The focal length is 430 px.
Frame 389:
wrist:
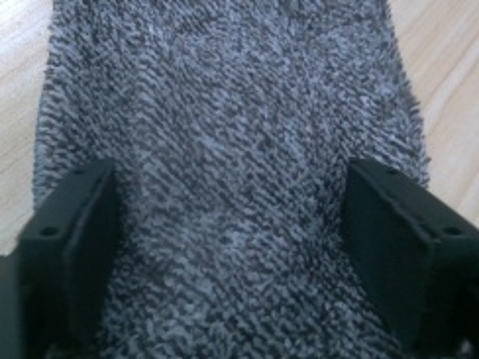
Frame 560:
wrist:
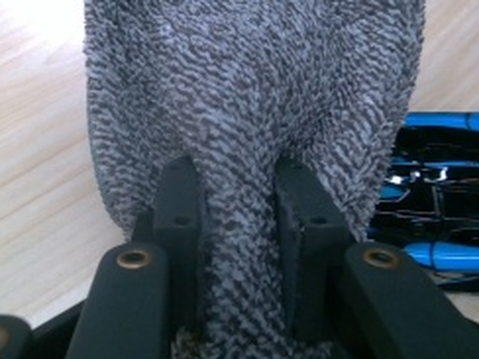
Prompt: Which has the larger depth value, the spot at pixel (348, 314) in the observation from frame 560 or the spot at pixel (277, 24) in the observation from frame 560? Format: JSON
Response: {"result": "spot at pixel (277, 24) in the observation from frame 560"}

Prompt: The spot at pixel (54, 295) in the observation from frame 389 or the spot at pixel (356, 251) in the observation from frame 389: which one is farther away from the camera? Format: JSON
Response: {"result": "spot at pixel (356, 251) in the observation from frame 389"}

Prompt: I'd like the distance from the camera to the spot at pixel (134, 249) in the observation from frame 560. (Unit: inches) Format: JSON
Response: {"result_in": 2.8}

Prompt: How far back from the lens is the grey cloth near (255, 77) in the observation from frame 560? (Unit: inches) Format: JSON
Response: {"result_in": 3.6}

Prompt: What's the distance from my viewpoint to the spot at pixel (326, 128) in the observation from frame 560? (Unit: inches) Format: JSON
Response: {"result_in": 3.8}

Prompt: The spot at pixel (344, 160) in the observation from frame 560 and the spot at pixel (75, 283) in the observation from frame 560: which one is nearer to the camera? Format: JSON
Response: {"result": "spot at pixel (344, 160) in the observation from frame 560"}

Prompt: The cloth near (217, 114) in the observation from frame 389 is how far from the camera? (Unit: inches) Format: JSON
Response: {"result_in": 3.6}

